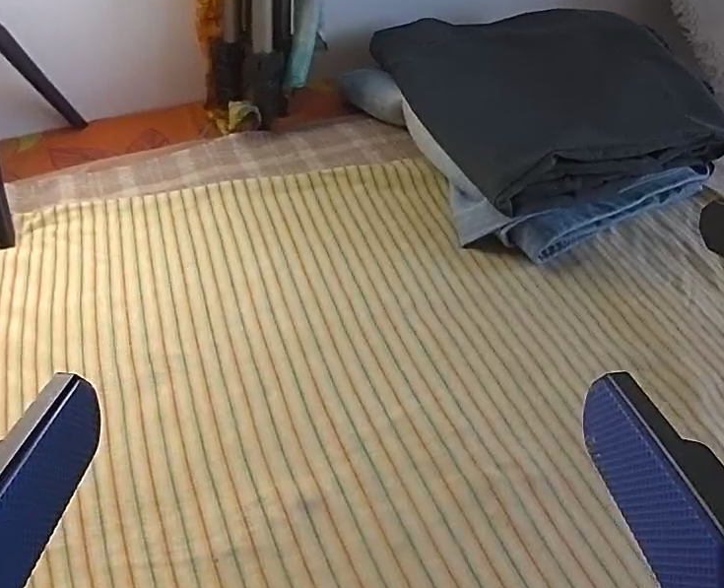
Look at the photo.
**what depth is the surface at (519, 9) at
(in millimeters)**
About 575 mm

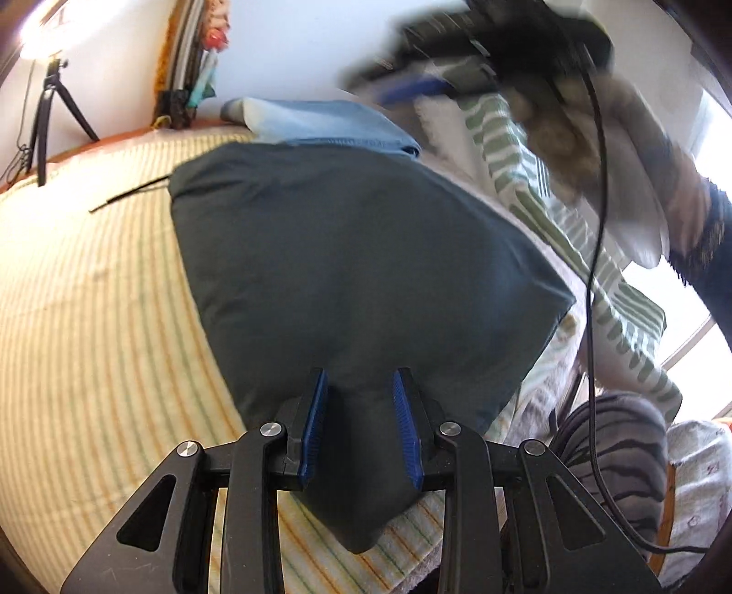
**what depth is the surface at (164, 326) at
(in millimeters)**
About 127 mm

